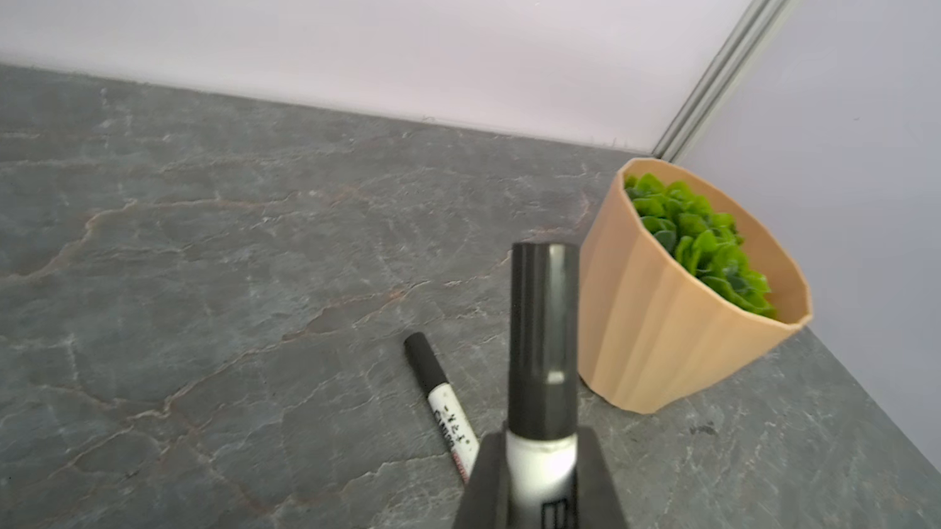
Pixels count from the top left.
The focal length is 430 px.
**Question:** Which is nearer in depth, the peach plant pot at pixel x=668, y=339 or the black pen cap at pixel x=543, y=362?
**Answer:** black pen cap

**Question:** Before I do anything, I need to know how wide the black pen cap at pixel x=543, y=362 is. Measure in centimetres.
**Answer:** 1.2

